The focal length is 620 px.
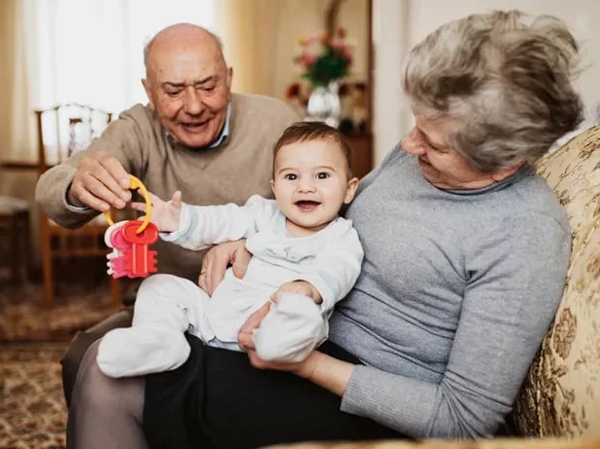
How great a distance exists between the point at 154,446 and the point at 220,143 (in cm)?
97

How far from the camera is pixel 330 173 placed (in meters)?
1.33

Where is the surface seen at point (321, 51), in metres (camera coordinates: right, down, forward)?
(0.17, -1.39, 4.97)

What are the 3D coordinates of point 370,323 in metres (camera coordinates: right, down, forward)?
(0.14, 0.20, 1.25)

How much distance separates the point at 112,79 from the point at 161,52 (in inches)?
142

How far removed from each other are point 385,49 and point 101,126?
218cm

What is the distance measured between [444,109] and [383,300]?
1.30 feet

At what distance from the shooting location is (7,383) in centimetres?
277

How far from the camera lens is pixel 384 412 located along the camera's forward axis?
1.09 m

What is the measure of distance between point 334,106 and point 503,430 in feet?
10.5

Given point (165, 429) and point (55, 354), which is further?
point (55, 354)

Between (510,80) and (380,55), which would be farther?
(380,55)

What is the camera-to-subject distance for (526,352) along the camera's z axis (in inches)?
40.9

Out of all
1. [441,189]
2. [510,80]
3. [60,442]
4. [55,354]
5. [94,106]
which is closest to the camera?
[510,80]

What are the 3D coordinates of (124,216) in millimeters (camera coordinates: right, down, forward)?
(-1258, -56, 4431)

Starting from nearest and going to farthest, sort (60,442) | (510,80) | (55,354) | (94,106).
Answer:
(510,80)
(60,442)
(55,354)
(94,106)

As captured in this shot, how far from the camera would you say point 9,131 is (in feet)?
16.1

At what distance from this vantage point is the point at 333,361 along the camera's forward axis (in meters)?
1.15

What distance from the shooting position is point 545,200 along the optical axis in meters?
1.12

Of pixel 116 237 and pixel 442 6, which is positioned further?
pixel 442 6

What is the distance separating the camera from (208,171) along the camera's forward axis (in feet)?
6.03

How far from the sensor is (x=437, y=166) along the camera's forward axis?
45.7 inches

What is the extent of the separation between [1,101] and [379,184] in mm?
4432
